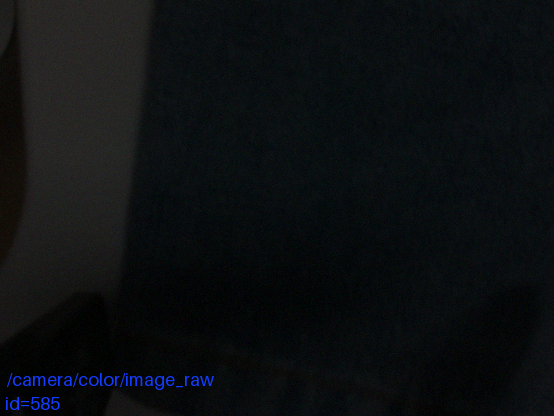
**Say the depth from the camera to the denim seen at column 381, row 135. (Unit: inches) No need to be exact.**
5

